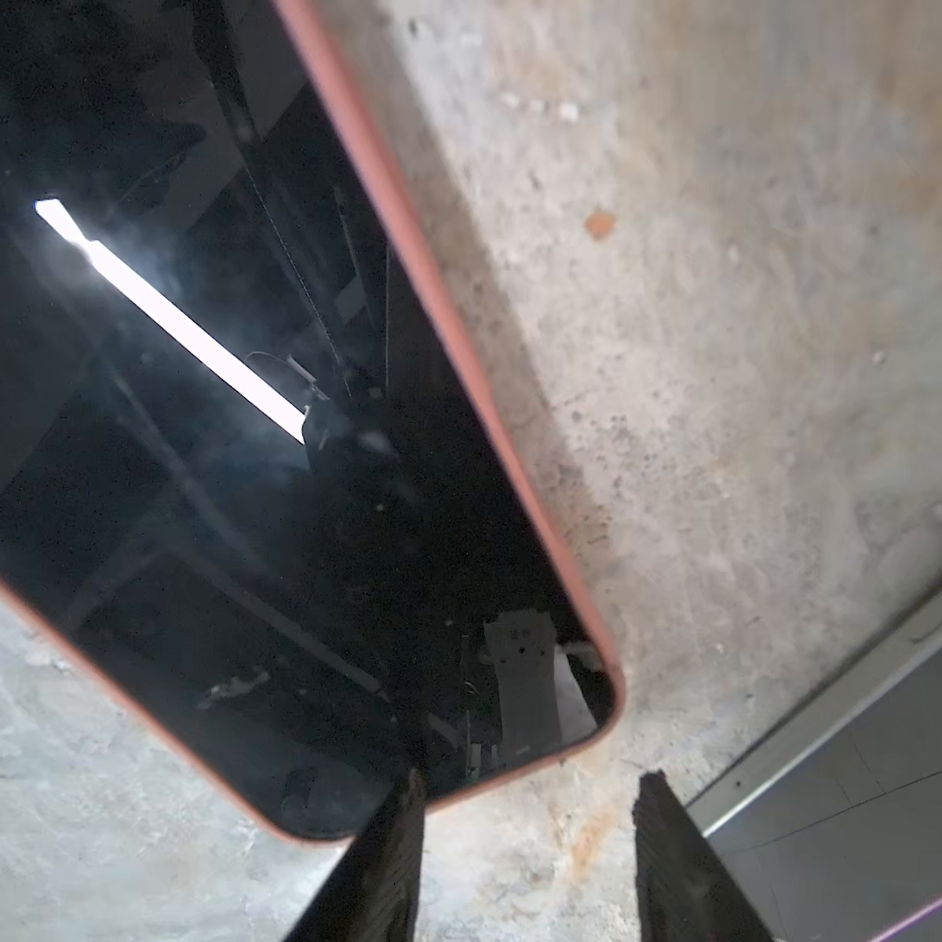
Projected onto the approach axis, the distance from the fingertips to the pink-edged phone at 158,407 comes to 7 mm.
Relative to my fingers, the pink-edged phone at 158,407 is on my left.
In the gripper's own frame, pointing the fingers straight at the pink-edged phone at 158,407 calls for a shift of 46 mm to the left and 67 mm up.
